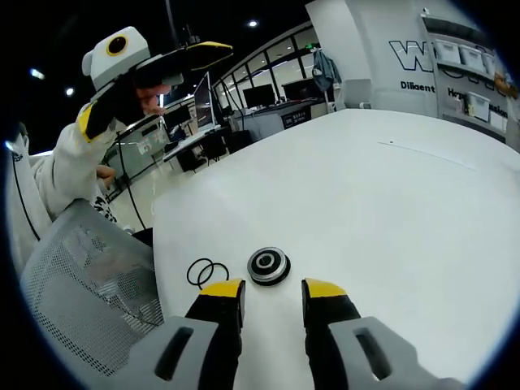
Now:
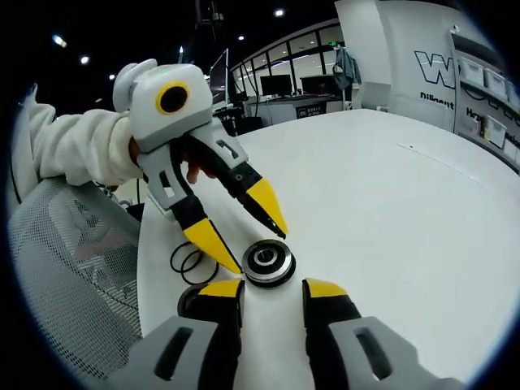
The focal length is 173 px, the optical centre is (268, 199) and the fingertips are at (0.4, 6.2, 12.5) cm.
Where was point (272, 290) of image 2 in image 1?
[272, 289]
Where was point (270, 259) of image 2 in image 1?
[269, 262]
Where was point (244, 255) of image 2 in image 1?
[248, 262]
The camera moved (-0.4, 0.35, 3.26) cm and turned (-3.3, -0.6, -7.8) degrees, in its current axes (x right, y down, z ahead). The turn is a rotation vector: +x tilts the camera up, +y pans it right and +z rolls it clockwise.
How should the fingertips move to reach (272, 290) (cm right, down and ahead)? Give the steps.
Same point in image 1: (272, 289)
Lens distortion: too large to triangulate
Depth ≈ 12.8 cm
Right of the camera ≈ 0.4 cm
Down from the camera ≈ 7.4 cm
From the fingertips = (right, down, depth) − fingertips = (0.4, 7.4, 12.8) − (0.4, 6.2, 12.5) = (0.0, 1.2, 0.3) cm
Would the fingertips close on that exact spot? maybe
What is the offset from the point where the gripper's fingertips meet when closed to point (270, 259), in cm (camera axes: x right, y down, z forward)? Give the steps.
Same point in image 1: (269, 262)
Lens distortion: small
Without the rotation = (269, 262) rotated by (3.3, 0.6, 7.8) degrees = (263, 251)
Shift in y = 251 − 259 = -8 px, too small to triangulate
Depth ≈ 13.3 cm
Right of the camera ≈ 0.2 cm
Down from the camera ≈ 4.8 cm
From the fingertips = (right, down, depth) − fingertips = (0.2, 4.8, 13.3) − (0.4, 6.2, 12.5) = (-0.2, -1.4, 0.8) cm
Would the fingertips close on that exact spot? maybe
